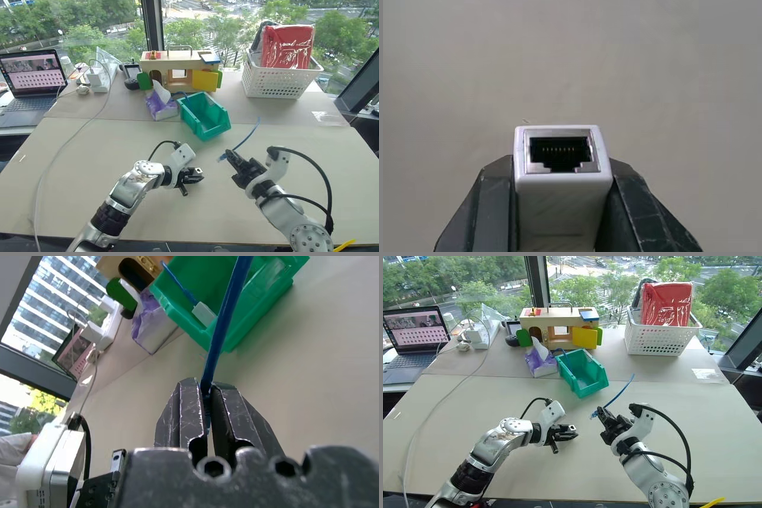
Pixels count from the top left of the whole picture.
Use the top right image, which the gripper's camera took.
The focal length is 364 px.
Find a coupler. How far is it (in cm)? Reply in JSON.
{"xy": [559, 175], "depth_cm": 7.6}
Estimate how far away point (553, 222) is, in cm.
8.2
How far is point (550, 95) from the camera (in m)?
0.128
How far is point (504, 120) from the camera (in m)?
0.121
